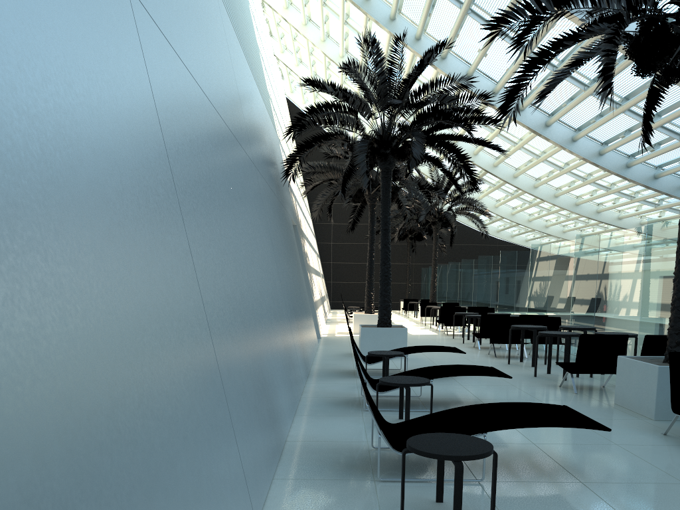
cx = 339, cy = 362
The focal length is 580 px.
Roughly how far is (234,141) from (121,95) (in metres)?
4.04

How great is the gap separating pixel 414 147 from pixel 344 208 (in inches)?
1039

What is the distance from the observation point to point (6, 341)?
1.42m

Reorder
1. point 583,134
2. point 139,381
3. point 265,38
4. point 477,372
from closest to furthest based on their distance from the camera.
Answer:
point 139,381 < point 477,372 < point 583,134 < point 265,38

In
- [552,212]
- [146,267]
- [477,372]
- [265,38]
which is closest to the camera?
[146,267]

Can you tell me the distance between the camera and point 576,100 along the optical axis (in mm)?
15665

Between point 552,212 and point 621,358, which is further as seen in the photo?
point 552,212

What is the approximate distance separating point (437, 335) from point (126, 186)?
53.4ft

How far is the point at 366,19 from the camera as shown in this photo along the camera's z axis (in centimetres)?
1880

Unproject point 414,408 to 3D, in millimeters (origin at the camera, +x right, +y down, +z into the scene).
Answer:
(932, 579, 7285)

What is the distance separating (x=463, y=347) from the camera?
48.4 ft

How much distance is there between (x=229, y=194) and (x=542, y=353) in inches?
400

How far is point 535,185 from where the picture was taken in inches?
943

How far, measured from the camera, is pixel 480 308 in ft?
62.0

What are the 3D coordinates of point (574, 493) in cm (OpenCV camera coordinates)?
(175, 98, 433)

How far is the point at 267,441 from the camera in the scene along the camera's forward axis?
15.4 ft

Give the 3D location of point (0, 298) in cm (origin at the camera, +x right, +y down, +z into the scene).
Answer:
(-84, -16, 143)

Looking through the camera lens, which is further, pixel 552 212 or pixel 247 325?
pixel 552 212

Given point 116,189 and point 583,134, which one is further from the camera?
point 583,134

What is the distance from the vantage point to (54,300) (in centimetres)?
169

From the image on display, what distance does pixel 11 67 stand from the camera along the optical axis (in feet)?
5.67

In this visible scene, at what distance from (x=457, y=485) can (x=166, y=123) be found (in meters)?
2.81

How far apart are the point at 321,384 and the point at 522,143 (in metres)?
15.3
